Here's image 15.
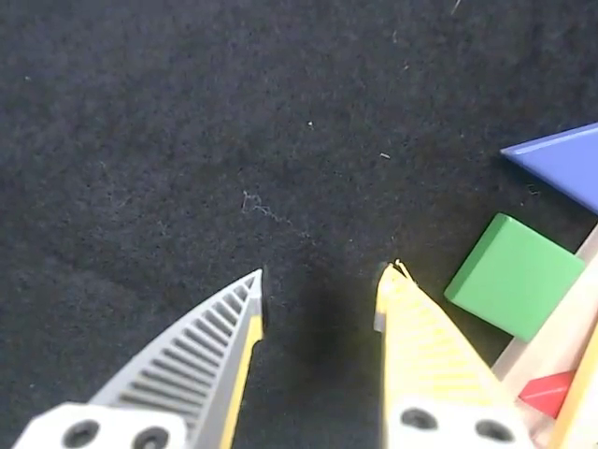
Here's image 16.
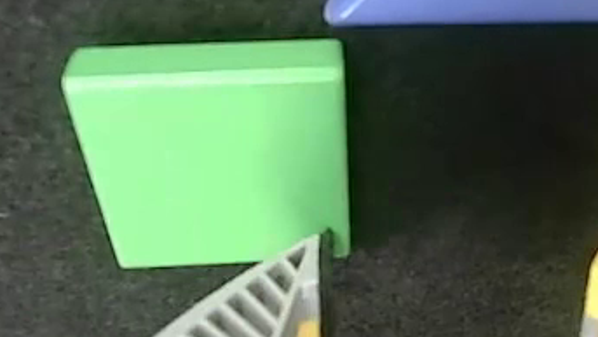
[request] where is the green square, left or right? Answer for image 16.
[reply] left
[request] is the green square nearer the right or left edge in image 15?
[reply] right
